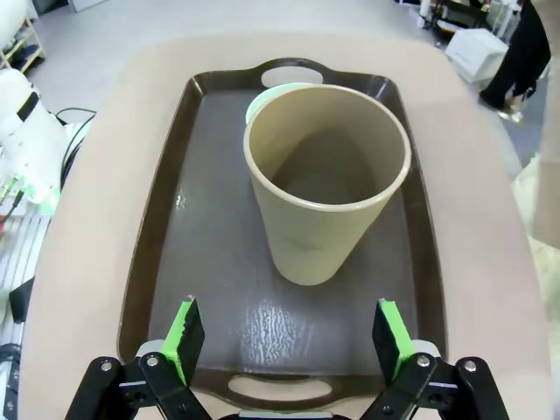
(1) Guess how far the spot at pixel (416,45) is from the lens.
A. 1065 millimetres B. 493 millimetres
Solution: B
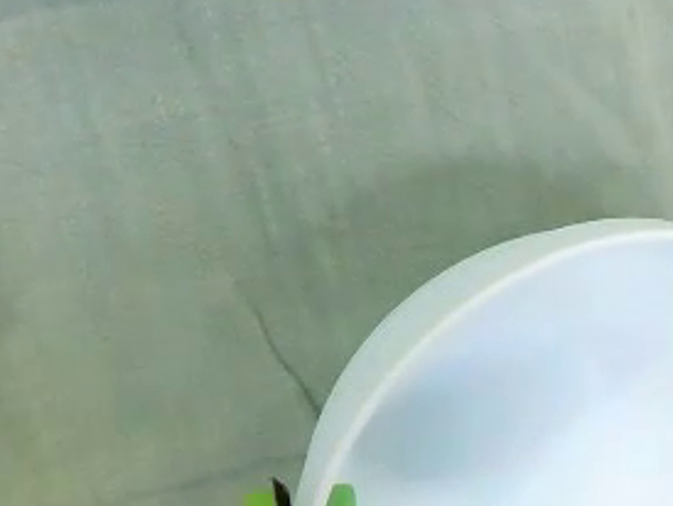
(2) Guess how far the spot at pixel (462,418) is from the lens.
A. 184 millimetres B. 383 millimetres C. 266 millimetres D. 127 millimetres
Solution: A
